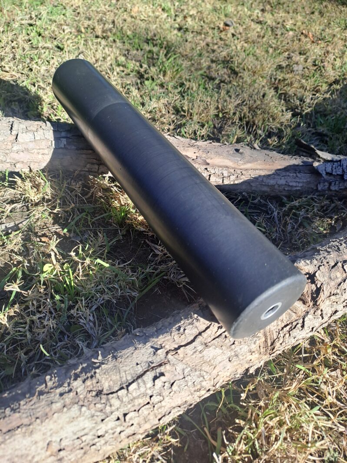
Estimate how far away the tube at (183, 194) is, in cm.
24.7
